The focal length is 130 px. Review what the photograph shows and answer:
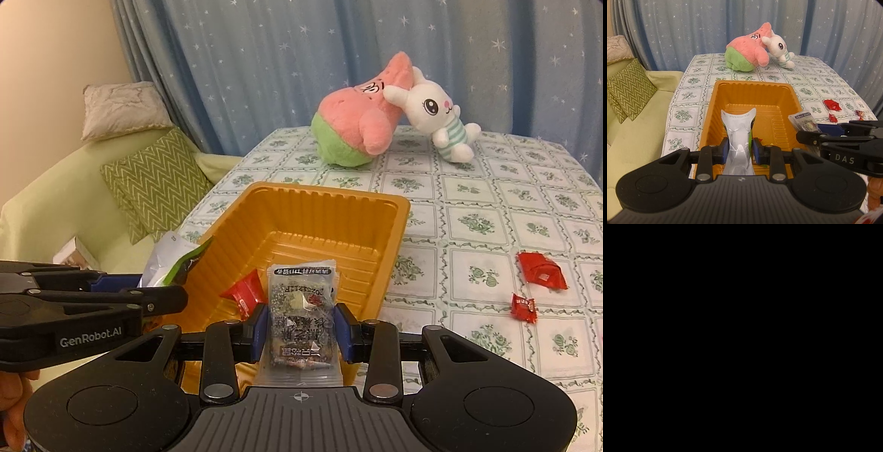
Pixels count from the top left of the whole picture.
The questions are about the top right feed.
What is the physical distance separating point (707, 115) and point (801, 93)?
0.33m

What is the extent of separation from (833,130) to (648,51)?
132.2cm

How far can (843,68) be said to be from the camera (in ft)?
2.40

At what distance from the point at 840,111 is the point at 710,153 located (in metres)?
0.47

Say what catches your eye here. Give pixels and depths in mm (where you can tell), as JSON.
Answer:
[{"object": "zigzag cushion", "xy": [628, 90]}, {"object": "orange tray", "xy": [753, 90], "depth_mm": 346}]

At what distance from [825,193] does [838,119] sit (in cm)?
41.0

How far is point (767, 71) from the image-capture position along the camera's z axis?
51.1 centimetres

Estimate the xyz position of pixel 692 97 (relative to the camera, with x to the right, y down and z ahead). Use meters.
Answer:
(-0.151, -0.035, 0.379)

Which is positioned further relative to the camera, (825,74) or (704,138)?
(825,74)

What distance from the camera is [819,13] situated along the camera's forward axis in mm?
520

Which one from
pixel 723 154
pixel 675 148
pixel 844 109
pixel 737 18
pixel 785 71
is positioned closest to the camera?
pixel 723 154

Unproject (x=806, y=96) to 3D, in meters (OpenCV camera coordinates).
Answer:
(0.224, -0.042, 0.401)

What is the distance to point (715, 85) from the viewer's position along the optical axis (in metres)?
0.33

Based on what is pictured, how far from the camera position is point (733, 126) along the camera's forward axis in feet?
0.51

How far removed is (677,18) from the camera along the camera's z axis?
651 mm

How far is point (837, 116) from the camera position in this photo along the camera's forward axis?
1.128 feet

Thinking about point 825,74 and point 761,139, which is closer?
point 761,139

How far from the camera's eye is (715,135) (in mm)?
254
